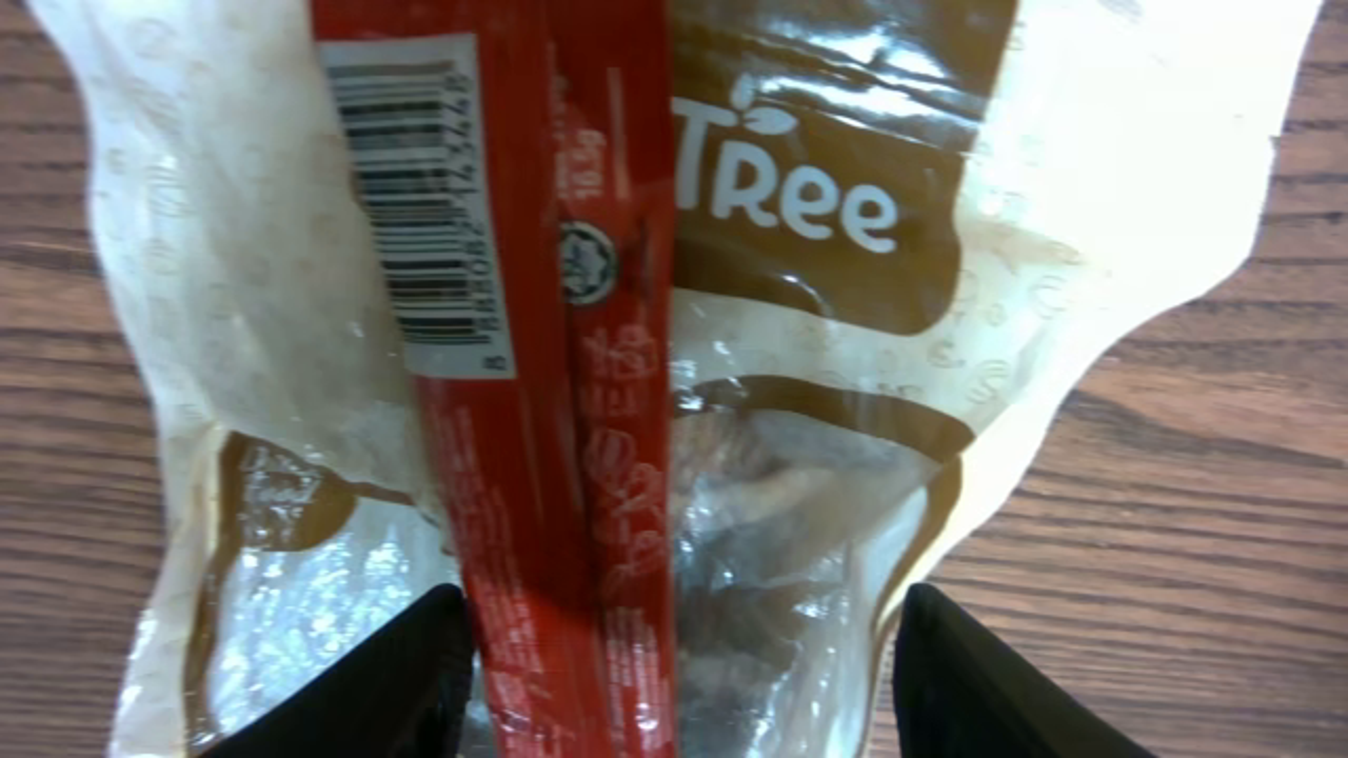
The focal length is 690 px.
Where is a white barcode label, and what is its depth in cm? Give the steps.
Location: (405, 81)
Edge pixels: (397, 40), (437, 375)
Size in the image = √((437 - 397)² + (375 - 40)²) = 337 px
Physical size ≈ 3.6 cm
Distance from the camera = focal length · physical size / size in the image = 690 · 3.6 / 337 = 7.4 cm
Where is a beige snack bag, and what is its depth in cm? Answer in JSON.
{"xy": [976, 167], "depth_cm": 9.5}
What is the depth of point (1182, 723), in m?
0.145
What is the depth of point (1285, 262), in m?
0.106
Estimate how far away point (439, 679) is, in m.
0.080
